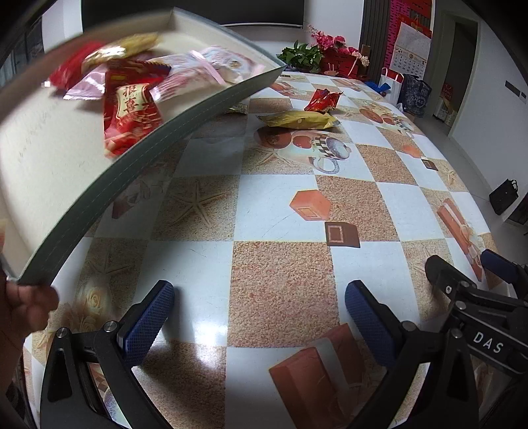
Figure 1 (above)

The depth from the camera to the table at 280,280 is 11 cm.
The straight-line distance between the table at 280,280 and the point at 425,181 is 20 cm.
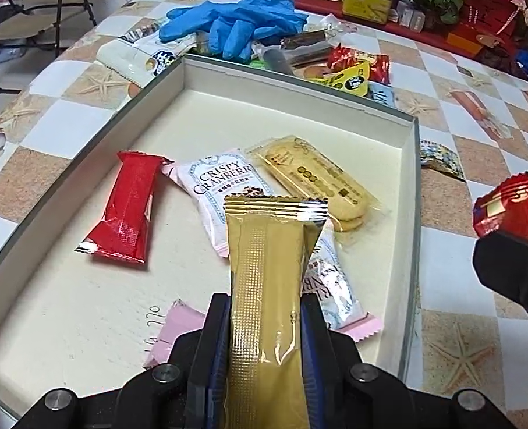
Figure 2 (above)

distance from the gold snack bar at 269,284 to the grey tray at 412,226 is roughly 12 cm
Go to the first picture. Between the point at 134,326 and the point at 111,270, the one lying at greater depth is the point at 111,270.
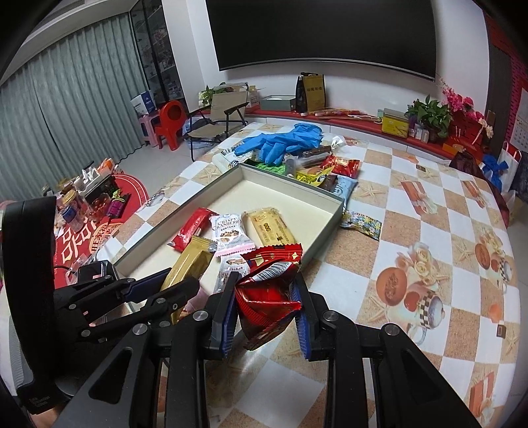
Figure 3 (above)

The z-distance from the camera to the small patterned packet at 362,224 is 25 cm.
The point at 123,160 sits 224 cm from the camera.
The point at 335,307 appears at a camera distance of 20 cm.
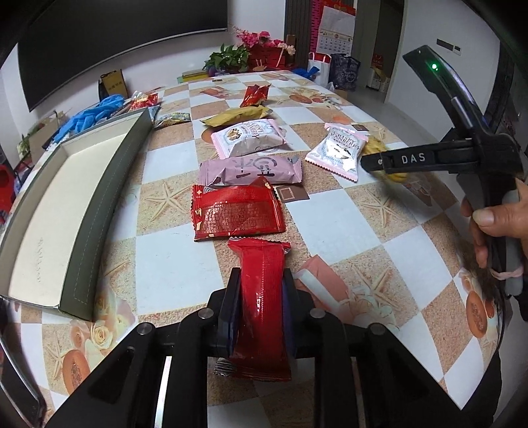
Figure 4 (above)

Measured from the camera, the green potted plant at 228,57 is 96 cm away.
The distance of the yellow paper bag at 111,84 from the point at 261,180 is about 154 cm.
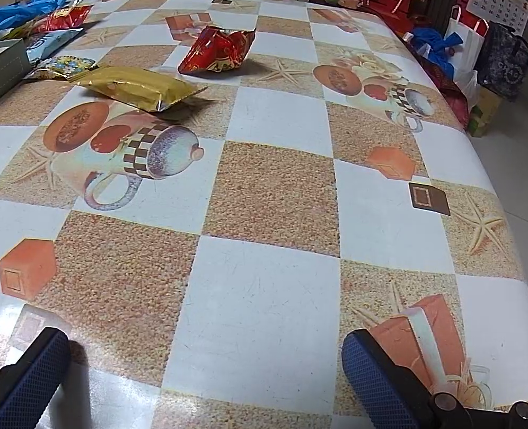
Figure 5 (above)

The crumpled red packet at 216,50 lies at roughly 20 cm from the camera.
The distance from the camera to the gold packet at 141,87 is 18 cm.
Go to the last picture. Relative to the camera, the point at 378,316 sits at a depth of 12 cm.
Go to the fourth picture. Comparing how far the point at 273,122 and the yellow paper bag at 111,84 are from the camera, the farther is the yellow paper bag at 111,84.
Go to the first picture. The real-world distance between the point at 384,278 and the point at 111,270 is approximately 19 cm.
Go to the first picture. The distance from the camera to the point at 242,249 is 13 cm.
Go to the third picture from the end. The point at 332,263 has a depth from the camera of 23 cm.
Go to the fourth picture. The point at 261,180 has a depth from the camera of 15 cm.
